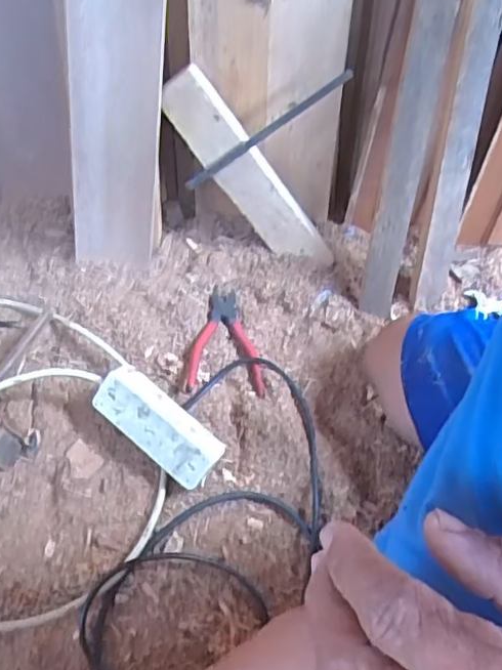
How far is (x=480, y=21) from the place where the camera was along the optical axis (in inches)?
29.30

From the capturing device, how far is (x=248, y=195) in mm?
841

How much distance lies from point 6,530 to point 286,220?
52.8cm

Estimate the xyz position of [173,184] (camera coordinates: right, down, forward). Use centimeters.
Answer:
(-11.2, -21.7, 89.9)

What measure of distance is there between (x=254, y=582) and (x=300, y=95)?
2.181ft

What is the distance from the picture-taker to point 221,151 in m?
0.82

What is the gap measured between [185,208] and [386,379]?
1.288ft

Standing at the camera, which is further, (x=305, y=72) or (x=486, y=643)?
(x=305, y=72)

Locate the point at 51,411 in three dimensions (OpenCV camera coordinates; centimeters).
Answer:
(-24.2, 9.3, 74.4)

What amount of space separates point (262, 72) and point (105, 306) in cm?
37.4

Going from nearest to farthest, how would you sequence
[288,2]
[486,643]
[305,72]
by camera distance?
[486,643]
[288,2]
[305,72]

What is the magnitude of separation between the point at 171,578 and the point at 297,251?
466mm

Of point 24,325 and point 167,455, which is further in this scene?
point 24,325

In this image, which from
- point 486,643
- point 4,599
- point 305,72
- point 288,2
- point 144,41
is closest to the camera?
point 486,643

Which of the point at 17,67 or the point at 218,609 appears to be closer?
the point at 218,609

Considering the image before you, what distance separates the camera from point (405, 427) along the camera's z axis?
77.4 centimetres

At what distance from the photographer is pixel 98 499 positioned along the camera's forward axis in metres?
0.71

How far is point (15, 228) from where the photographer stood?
3.021 feet

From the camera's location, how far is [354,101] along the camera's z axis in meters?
0.88

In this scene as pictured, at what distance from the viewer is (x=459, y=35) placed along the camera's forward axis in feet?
2.43

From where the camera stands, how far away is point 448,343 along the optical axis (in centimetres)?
70.1

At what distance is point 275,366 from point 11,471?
1.154 ft

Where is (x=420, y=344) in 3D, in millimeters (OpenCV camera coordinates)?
(192, 11, 713)
